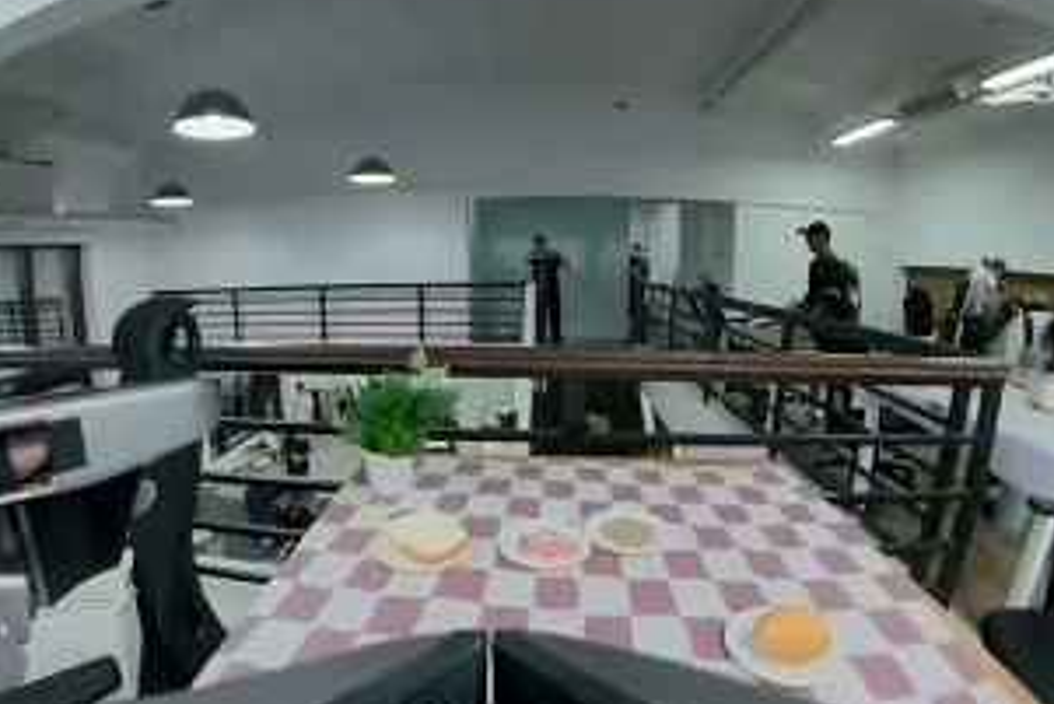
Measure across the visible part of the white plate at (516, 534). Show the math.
Actual span ≈ 15.3 cm
Edge pixels: (498, 544), (590, 544)
Apparent span = 590 − 498 = 92 px
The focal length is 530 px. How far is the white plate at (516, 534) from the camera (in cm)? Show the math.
Distance from the camera = focal length × actual span ÷ apparent span = 530 × 15.3 ÷ 92 = 88.1 cm
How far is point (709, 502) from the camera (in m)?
1.01
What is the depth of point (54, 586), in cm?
17.5
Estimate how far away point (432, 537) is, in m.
0.83
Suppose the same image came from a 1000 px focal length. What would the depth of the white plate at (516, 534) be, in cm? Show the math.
Distance from the camera = focal length × actual span ÷ apparent span = 1000 × 15.3 ÷ 92 = 166.3 cm
